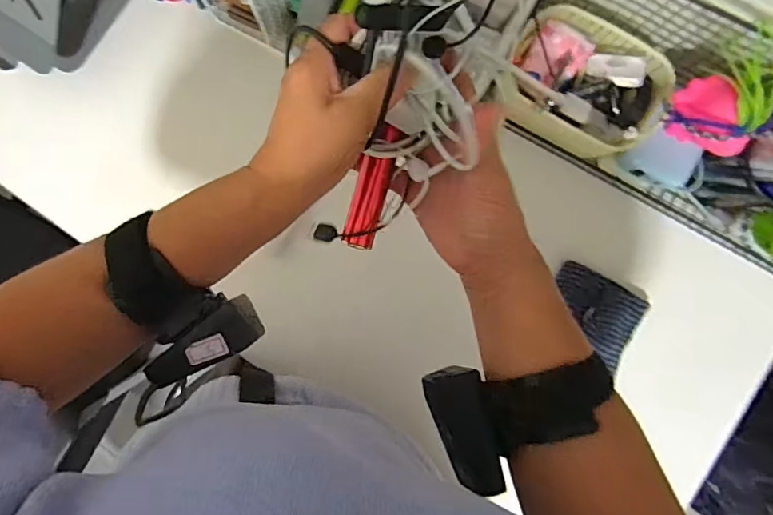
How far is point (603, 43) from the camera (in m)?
0.497
